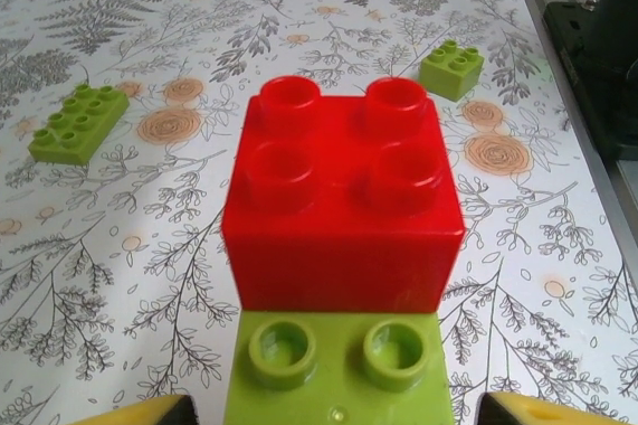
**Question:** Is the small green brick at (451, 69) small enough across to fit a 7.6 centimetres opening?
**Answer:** yes

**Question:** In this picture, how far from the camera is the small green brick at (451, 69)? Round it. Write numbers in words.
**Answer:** twenty-eight centimetres

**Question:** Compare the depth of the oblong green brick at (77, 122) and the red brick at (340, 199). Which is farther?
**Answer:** the oblong green brick

